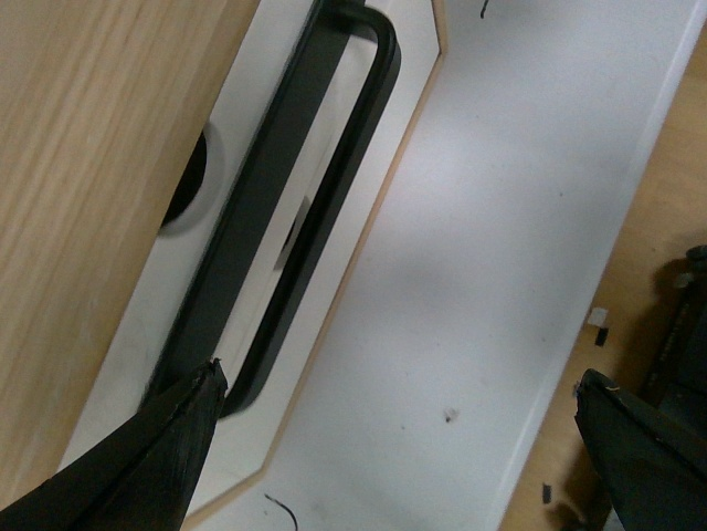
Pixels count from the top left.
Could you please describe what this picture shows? The picture shows a pale panel fitted with a bar handle, beside a wood-grained surface and a smooth white surface, with the dark gripper fingers visible at the lower edge.
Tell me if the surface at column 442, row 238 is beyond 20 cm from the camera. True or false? true
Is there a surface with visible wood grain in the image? Yes, there is.
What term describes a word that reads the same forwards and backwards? A palindrome.
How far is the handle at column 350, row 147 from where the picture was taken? 16.5 cm
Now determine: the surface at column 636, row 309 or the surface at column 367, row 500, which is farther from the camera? the surface at column 636, row 309
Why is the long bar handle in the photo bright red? The long bar handle is not bright red; it is black.
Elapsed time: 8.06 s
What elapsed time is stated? The stated elapsed time is 8.06 s.
